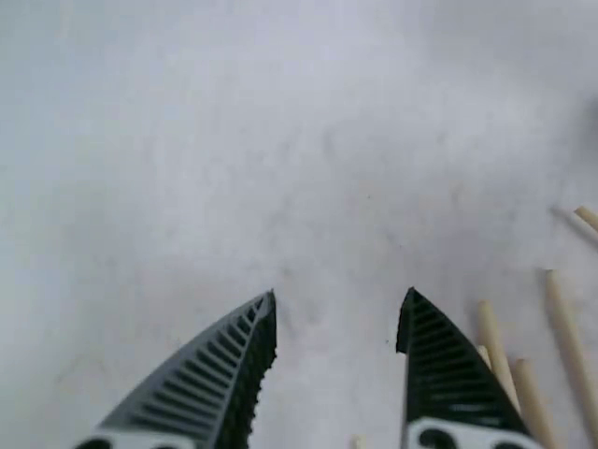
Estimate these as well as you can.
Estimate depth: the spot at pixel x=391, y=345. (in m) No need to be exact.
0.17 m

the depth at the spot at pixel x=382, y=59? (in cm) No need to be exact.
22 cm

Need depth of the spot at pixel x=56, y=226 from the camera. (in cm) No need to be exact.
21 cm

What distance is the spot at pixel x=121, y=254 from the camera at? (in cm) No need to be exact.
20 cm

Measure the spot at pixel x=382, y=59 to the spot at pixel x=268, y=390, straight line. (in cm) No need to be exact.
17 cm

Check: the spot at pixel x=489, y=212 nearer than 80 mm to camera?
no

